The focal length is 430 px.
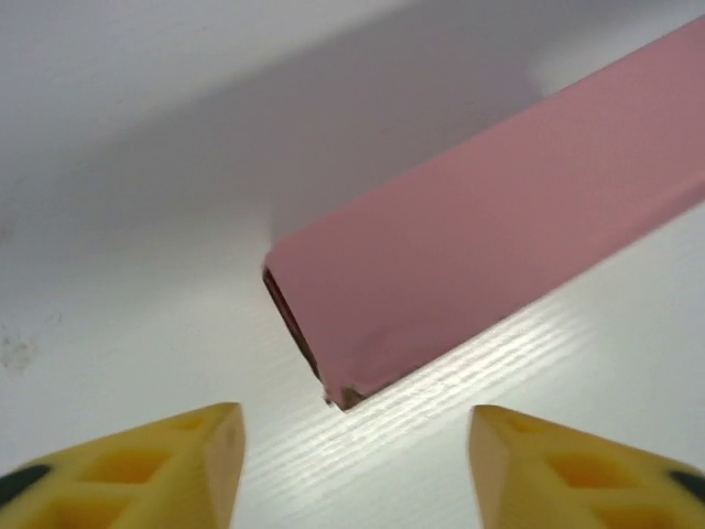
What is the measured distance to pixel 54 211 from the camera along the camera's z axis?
18.2 cm

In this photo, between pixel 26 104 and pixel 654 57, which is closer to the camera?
pixel 654 57

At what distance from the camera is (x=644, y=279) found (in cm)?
21.7

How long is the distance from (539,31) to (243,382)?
0.702ft

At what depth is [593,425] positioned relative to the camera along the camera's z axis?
0.220 m

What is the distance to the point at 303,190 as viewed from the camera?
194 mm

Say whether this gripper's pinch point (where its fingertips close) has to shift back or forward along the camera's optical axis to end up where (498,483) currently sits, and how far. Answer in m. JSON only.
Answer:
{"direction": "back", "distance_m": 0.018}

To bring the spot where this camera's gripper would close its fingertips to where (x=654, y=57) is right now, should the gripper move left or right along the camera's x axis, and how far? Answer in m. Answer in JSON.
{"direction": "right", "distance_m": 0.086}

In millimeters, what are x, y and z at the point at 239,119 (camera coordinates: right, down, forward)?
(-48, -63, 188)

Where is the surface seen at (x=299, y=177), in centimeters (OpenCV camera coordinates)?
(-2.2, -3.9, 19.3)

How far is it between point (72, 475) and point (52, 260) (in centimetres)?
15.1

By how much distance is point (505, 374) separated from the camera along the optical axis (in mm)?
212

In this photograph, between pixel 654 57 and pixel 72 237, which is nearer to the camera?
pixel 654 57

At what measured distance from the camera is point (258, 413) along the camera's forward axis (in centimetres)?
19.9

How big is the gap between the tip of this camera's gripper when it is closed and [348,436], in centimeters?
12.1

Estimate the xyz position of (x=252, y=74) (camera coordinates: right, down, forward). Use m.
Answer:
(-0.042, -0.083, 0.188)

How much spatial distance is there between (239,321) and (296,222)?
0.169ft

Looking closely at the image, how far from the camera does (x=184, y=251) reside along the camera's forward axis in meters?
0.189

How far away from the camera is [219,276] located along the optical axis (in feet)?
0.630

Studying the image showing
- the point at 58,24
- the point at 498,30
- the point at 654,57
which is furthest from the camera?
the point at 498,30

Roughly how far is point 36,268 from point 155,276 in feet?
0.161

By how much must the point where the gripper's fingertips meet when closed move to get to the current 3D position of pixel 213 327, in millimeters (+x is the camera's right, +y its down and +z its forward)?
(-63, -6, 100)

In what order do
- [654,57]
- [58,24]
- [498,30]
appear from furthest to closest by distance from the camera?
[498,30], [58,24], [654,57]

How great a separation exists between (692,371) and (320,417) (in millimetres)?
196

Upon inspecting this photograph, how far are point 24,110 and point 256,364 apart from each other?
0.144m

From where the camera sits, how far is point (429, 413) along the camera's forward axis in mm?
209

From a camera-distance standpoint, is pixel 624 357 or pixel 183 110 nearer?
pixel 183 110
